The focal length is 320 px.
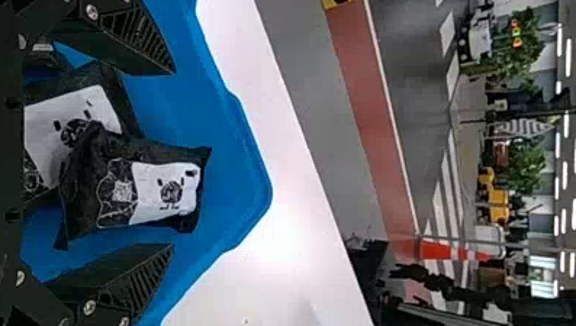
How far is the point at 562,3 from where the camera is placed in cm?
874.0

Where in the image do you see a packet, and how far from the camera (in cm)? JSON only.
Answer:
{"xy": [150, 189], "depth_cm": 24.9}

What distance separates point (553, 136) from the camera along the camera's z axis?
30.638 feet

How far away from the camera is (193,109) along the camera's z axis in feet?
0.985

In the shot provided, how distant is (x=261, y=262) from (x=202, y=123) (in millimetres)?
218

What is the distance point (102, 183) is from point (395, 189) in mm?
3479

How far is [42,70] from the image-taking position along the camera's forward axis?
235 mm

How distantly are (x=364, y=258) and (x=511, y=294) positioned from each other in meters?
0.784

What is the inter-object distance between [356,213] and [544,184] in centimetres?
1005.5

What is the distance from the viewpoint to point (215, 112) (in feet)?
0.967

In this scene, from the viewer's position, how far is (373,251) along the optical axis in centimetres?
206.3

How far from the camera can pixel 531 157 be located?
9451 mm

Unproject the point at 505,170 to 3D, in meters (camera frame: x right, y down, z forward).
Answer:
(6.632, 0.220, 9.504)

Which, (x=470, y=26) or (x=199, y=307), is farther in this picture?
(x=470, y=26)

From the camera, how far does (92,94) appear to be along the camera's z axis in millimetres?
229

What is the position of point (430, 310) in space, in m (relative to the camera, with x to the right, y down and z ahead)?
(0.833, 0.869, 1.837)

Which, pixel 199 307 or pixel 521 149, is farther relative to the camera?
pixel 521 149

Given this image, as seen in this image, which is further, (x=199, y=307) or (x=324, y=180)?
(x=324, y=180)
